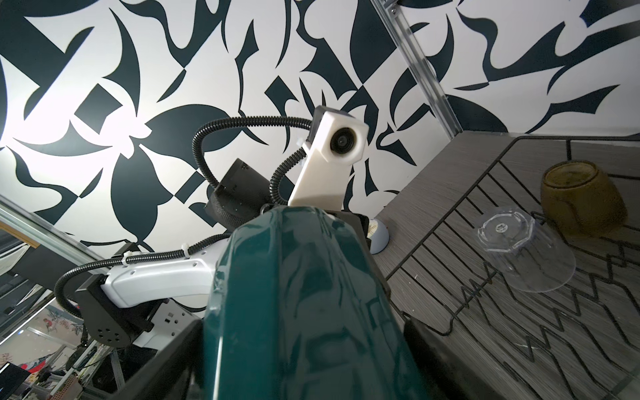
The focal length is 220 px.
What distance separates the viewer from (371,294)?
8.3cm

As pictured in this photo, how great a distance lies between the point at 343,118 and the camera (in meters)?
0.158

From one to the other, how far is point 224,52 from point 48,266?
764 millimetres

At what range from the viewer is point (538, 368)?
0.274m

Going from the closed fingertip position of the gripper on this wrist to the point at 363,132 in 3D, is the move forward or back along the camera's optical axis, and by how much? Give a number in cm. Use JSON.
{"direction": "forward", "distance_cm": 7.0}

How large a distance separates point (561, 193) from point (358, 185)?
1.560ft

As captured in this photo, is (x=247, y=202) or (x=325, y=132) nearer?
(x=325, y=132)

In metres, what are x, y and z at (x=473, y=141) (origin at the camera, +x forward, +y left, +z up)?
(0.598, -0.452, 0.152)

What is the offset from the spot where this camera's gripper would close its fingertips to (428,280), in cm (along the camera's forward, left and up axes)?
(35.3, -24.8, -9.7)

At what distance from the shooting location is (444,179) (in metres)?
0.588

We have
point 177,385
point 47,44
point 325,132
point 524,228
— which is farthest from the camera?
point 47,44

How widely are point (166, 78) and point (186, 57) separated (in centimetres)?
6.9

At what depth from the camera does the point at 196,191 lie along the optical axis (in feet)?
2.125

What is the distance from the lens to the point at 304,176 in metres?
0.186

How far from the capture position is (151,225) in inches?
25.72

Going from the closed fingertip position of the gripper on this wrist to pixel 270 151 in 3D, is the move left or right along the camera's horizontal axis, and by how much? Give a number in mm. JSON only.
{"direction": "left", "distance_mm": 100}

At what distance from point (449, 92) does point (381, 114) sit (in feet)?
0.626

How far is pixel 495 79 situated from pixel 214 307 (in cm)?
68.9

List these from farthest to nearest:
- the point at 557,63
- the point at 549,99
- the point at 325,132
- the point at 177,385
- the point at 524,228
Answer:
1. the point at 549,99
2. the point at 557,63
3. the point at 524,228
4. the point at 325,132
5. the point at 177,385

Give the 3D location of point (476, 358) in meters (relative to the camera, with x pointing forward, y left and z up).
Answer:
(0.320, -0.246, -0.210)

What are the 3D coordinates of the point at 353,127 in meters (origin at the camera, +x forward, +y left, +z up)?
(0.162, -0.035, 0.050)

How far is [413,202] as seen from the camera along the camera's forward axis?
2.012 feet

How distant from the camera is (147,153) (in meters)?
0.595

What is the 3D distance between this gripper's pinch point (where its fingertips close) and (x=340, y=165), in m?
0.115

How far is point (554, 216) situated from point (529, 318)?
0.450ft

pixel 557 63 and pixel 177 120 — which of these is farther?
pixel 177 120

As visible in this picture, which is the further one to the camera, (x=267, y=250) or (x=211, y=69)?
(x=211, y=69)
